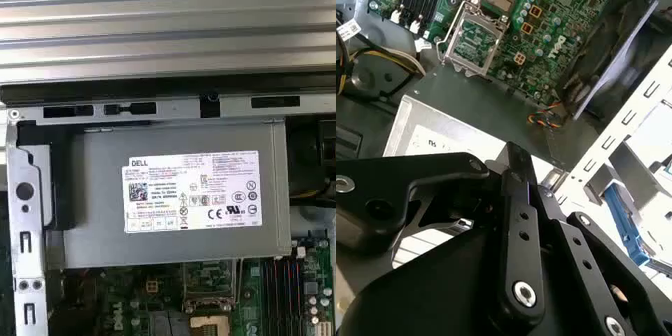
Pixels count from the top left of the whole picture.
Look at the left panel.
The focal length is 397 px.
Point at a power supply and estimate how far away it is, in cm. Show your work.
Location: (169, 192)
Opposite edges: (74, 198), (287, 185)
Size in pixels = sqrt((287 - 74)**2 + (198 - 185)**2) = 213 px
True size ~ 12.1 cm
Depth = focal length * true size / size in pixels = 397 * 12.1 / 213 = 22.6 cm
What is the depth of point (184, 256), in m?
0.225
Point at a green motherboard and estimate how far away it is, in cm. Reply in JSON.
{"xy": [150, 298], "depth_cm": 36.7}
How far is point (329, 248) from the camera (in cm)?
37.1
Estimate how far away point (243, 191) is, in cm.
22.4
